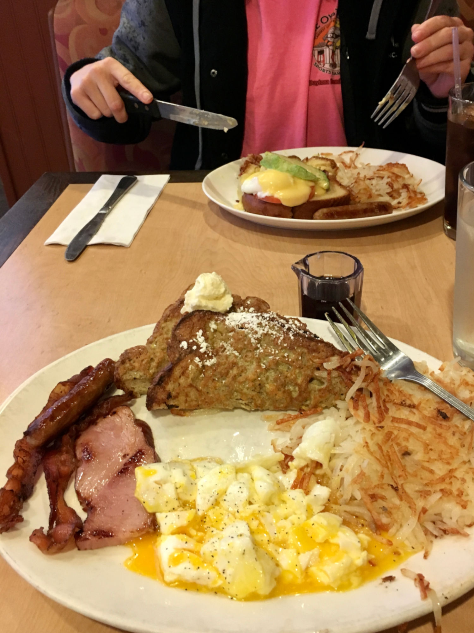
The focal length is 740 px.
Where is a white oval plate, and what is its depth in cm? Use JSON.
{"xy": [416, 164], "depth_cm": 83.0}
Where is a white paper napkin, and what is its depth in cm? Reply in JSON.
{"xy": [118, 214], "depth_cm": 79.0}
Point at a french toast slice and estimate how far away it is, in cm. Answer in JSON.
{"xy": [245, 365], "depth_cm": 53.2}
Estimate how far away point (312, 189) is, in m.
0.755
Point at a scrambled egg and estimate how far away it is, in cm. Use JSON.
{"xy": [247, 527], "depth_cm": 44.5}
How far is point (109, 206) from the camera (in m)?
0.796
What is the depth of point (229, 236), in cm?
75.4
